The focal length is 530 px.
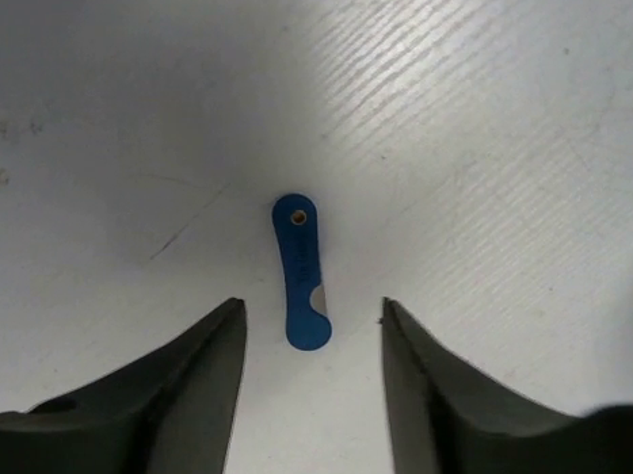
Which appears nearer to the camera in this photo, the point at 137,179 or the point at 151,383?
the point at 151,383

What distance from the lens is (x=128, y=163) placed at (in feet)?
0.540

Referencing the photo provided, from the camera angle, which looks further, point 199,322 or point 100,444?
point 199,322

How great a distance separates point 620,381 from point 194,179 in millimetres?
205

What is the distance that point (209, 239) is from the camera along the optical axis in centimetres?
17.9

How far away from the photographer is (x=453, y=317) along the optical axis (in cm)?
20.5

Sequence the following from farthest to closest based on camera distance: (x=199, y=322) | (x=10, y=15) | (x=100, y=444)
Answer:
(x=10, y=15), (x=199, y=322), (x=100, y=444)

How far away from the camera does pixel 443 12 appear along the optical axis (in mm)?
154

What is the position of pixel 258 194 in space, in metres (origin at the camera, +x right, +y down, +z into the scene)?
(-0.019, -0.014, 0.174)

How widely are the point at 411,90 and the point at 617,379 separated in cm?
16.8

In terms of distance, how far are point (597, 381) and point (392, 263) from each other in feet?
0.393

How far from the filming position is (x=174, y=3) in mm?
146

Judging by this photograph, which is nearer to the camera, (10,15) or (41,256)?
(10,15)

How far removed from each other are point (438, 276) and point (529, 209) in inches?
1.59

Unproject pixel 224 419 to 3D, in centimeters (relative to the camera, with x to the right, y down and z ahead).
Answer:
(-2.2, 4.3, 12.5)

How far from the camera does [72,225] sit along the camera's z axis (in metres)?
0.172

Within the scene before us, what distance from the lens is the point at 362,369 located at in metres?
0.213

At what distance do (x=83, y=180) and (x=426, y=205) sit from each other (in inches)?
4.37

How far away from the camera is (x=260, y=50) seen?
0.504 feet

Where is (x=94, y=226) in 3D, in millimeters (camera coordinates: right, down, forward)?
(-72, -3, 173)

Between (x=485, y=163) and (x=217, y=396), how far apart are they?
11.5 cm

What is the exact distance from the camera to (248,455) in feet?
0.751

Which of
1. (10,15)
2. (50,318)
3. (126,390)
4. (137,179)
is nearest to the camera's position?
(126,390)
